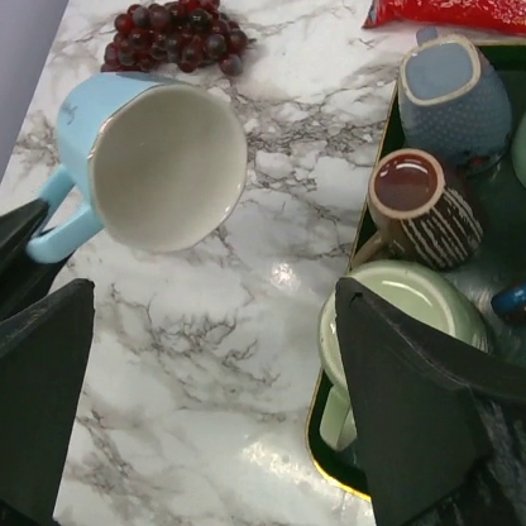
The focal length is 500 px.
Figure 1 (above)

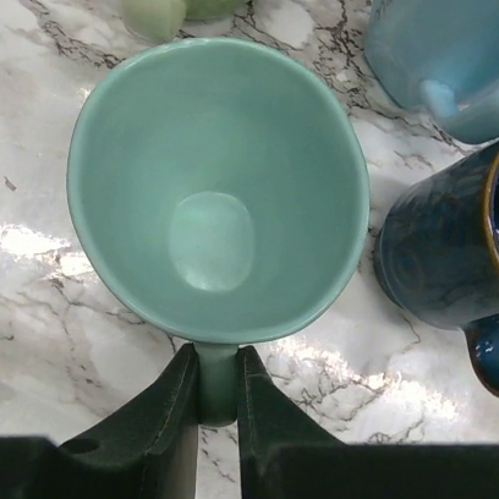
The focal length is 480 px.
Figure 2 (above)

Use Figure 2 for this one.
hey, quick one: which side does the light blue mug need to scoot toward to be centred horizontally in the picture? Left
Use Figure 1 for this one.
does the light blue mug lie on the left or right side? Left
